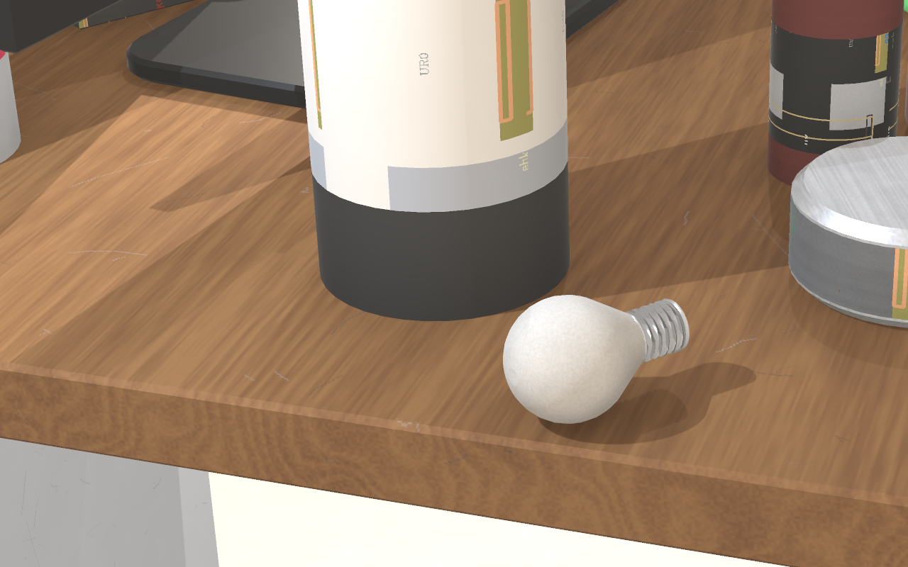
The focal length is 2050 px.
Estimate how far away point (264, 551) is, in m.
1.798
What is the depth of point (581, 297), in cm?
61.2
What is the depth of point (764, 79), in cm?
86.5
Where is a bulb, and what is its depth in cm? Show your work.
Pixel: (585, 353)
Opposite edges: (593, 417), (597, 302)
Size in the image = √((597 - 593)² + (417 - 302)²) = 115 px
Physical size ≈ 3.4 cm
Depth = focal length × physical size / size in the image = 2050 × 3.4 / 115 = 60.6 cm
